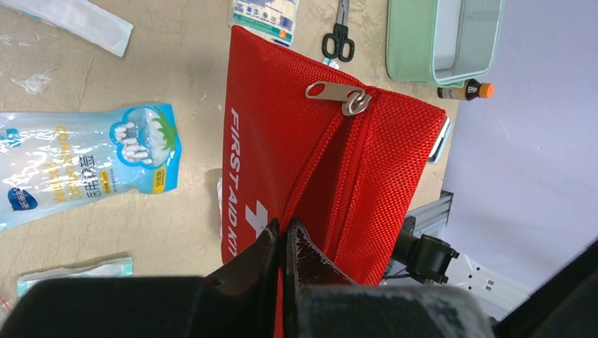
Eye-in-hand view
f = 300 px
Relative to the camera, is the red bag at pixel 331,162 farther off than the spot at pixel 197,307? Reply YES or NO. YES
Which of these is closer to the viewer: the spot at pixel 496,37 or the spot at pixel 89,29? the spot at pixel 89,29
